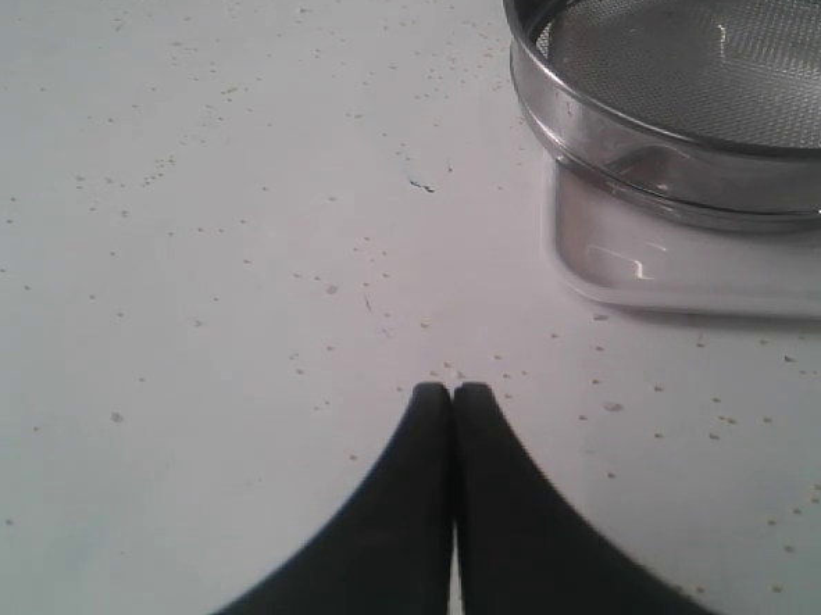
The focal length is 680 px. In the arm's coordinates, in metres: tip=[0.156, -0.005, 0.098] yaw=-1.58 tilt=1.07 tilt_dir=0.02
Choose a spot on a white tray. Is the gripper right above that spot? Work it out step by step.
White tray: pixel (624, 257)
Where the gripper would land: (464, 604)
Gap right in the picture ≈ 0.069 m
Gap up in the picture ≈ 0.129 m
Picture right, in the arm's axes = (cos(yaw), sin(yaw)) = (cos(-1.58), sin(-1.58)) = (-0.009, -1.000)
Picture up, in the arm's axes = (-sin(yaw), cos(yaw)) = (1.000, -0.009)
Move = gap right × picture right + gap up × picture up = 0.069 × (-0.009, -1.000) + 0.129 × (1.000, -0.009) = (0.128, -0.070) m
Target = tip + move = (0.156, -0.005) + (0.128, -0.070) = (0.284, -0.075) m
Distance to move = √(0.128² + (-0.070)²) = 0.146 m
Lined up (within 0.02 m)? 0.146 ≥ 0.02, so no
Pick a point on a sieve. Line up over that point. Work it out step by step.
Sieve: pixel (707, 81)
Where the gripper would land: (464, 604)
Gap right in the picture ≈ 0.121 m
Gap up in the picture ≈ 0.223 m
Picture right, in the arm's axes = (cos(yaw), sin(yaw)) = (cos(-1.58), sin(-1.58)) = (-0.009, -1.000)
Picture up, in the arm's axes = (-sin(yaw), cos(yaw)) = (1.000, -0.009)
Move = gap right × picture right + gap up × picture up = 0.121 × (-0.009, -1.000) + 0.223 × (1.000, -0.009) = (0.222, -0.123) m
Target = tip + move = (0.156, -0.005) + (0.222, -0.123) = (0.378, -0.128) m
Distance to move = √(0.222² + (-0.123)²) = 0.254 m
Lined up already (within 0.02 m)? 0.254 ≥ 0.02, so no
